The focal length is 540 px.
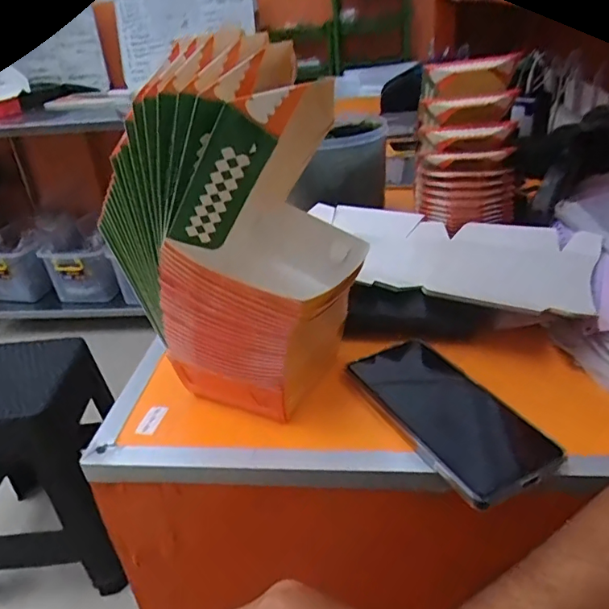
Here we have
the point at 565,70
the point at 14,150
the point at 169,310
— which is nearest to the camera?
the point at 169,310

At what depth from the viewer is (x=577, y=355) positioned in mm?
435

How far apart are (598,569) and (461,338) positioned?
0.253m

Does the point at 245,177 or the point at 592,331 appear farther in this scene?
the point at 592,331

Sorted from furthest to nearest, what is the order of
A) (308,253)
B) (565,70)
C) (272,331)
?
(565,70)
(308,253)
(272,331)

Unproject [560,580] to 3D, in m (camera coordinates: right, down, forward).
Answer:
(0.113, 0.122, 0.236)

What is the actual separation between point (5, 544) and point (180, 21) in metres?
2.039

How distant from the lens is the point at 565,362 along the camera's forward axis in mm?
437

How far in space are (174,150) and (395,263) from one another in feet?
1.254

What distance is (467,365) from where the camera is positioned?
46.7 cm

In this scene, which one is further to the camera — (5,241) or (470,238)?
(5,241)

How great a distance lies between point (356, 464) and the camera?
1.202ft

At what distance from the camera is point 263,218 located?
45.5 cm

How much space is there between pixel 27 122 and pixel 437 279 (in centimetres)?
201.3

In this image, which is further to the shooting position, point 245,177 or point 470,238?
point 470,238

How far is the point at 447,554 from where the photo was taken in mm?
448

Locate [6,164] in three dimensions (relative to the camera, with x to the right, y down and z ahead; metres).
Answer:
(-1.308, -0.613, 2.348)

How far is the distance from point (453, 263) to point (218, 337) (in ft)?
1.066

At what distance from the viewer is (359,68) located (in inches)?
92.78

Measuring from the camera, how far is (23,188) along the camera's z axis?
241.6cm

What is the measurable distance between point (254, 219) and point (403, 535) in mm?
301

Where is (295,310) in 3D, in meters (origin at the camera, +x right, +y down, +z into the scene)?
(-0.006, 0.004, 0.335)

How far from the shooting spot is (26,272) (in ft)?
6.852
